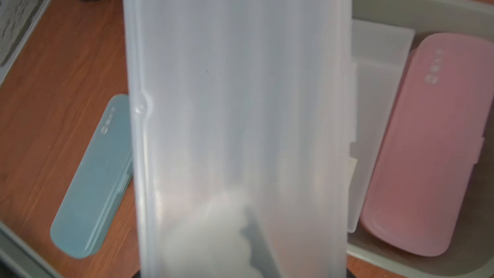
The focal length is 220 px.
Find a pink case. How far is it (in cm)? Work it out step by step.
Position in the image: (433, 138)
Edges: (399, 247), (467, 35)
Apparent size = sqrt((467 - 399)**2 + (247 - 35)**2) = 223 px
Real size ~ 21.7 cm
Depth = focal length * real size / apparent size = 220 * 21.7 / 223 = 21.4 cm
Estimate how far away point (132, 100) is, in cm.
7.6
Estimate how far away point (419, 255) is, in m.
0.211
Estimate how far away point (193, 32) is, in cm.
7.5
